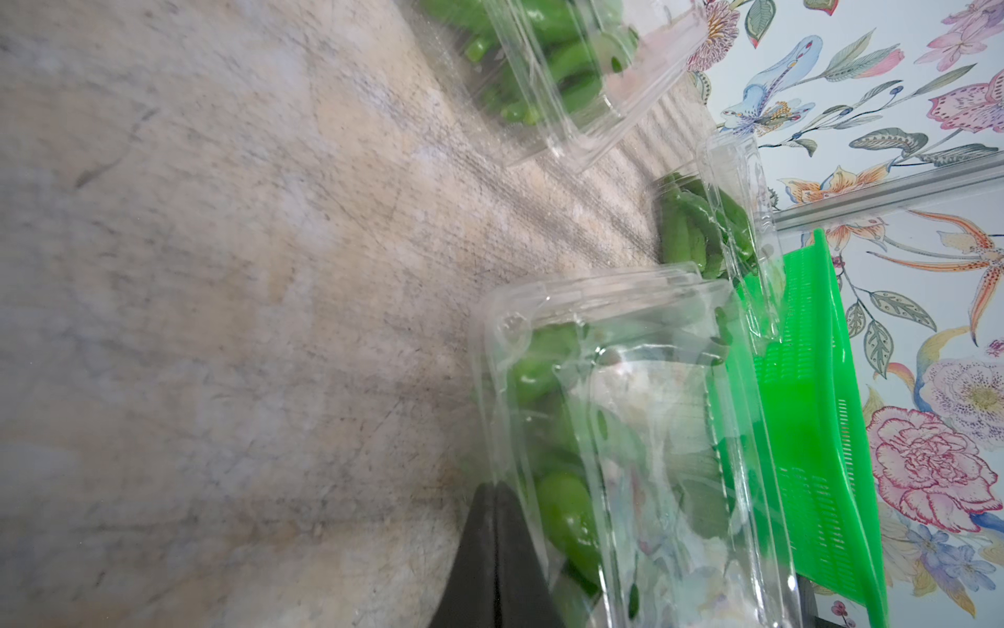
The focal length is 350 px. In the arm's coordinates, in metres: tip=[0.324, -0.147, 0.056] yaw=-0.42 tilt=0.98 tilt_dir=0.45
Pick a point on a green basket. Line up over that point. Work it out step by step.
Green basket: at (807, 380)
Where the gripper would land: (407, 475)
Gap right in the image ≈ 0.306 m
Gap up in the image ≈ 0.036 m
Image right, in the arm's axes = (cos(yaw), sin(yaw)) = (cos(-0.42), sin(-0.42)) = (0.913, -0.408)
Image up, in the arm's axes = (-sin(yaw), cos(yaw)) = (0.408, 0.913)
Move = gap right * image right + gap up * image up = 0.306 * (0.913, -0.408) + 0.036 * (0.408, 0.913) = (0.294, -0.092) m
New position = tip + move = (0.324, -0.147) + (0.294, -0.092) = (0.618, -0.239) m
Distance to move = sqrt(0.294^2 + (-0.092)^2) = 0.308 m
Already lined up (within 0.02 m)? 0.308 >= 0.02, so no
